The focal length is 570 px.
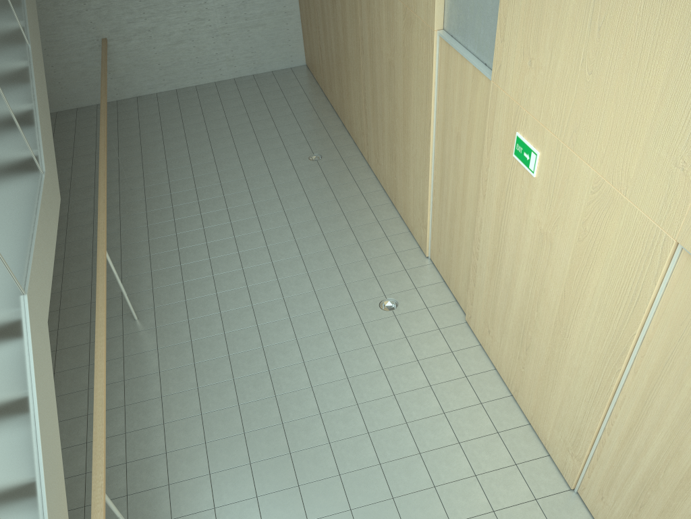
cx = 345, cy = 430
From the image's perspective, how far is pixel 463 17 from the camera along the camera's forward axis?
407 cm

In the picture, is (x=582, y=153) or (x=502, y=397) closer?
(x=582, y=153)

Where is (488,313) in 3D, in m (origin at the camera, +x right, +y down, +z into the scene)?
(1.19, -0.99, 4.79)

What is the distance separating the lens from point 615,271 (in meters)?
3.01

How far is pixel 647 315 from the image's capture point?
289cm

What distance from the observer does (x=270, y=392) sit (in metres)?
4.98

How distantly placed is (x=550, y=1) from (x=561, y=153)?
73 centimetres

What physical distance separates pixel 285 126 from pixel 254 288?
3725 mm

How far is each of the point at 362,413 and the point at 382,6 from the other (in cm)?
391

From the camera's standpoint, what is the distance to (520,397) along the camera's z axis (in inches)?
180

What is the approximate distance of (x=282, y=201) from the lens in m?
6.95

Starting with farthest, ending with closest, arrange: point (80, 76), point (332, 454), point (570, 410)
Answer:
point (80, 76), point (332, 454), point (570, 410)

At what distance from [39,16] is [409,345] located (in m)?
7.88

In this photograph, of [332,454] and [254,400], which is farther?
[254,400]

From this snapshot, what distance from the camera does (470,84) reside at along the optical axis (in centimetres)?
414

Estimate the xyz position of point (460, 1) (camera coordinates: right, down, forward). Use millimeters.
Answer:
(814, -3040, 4055)

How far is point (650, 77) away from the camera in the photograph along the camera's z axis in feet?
8.05

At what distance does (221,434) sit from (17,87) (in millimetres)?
2967

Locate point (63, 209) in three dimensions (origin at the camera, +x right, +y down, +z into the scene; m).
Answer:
(-3.57, -2.81, 7.26)

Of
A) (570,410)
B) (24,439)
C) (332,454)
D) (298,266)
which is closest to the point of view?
(24,439)

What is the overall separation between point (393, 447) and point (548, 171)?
2.17 m

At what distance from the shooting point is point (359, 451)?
4.51 meters
